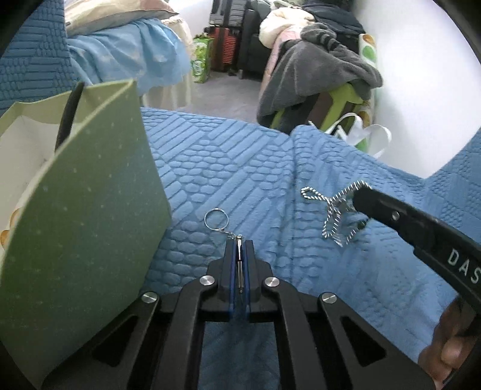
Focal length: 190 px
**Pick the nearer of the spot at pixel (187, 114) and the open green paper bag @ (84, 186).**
The open green paper bag @ (84, 186), it seems.

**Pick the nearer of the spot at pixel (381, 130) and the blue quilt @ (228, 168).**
The blue quilt @ (228, 168), it seems.

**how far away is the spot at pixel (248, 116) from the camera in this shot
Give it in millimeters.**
I'd estimate 954 mm.

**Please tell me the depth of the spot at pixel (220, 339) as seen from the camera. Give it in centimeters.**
Approximately 9.8 cm.

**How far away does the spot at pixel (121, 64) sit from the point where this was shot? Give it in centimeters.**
25.9 cm, roughly.

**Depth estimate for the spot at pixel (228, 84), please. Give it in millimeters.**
It's 1173 mm away.

